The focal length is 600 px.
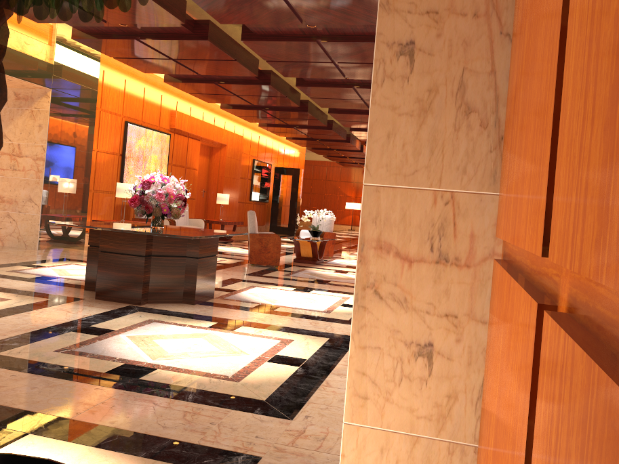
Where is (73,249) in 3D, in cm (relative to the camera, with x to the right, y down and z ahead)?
(-422, 31, 1069)

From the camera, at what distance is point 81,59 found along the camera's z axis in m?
10.7

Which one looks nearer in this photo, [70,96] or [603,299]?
[603,299]

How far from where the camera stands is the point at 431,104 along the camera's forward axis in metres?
1.46

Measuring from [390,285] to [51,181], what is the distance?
9.98 m

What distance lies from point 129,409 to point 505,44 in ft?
8.54

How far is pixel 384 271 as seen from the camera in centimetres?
149

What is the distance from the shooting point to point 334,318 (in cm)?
621

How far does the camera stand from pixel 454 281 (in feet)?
4.77

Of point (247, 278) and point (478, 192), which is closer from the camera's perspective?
point (478, 192)

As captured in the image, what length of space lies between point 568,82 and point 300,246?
1132 centimetres

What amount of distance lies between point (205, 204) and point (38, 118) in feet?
26.2

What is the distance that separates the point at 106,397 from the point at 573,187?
3214 millimetres

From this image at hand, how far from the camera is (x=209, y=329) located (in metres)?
5.19

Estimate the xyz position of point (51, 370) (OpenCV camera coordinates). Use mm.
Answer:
(-1569, 841, 3673)

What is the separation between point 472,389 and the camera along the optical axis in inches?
57.1

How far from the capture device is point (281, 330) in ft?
17.8

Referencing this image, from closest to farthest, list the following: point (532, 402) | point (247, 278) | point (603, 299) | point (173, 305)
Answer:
point (603, 299)
point (532, 402)
point (173, 305)
point (247, 278)

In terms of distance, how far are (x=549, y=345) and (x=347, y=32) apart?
7.49 meters

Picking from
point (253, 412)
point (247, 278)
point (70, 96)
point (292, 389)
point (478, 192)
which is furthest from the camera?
point (70, 96)

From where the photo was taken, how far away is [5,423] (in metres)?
2.81

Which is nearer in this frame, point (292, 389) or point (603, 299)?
point (603, 299)

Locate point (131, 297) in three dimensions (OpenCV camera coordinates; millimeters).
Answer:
(-1774, 648, 6003)
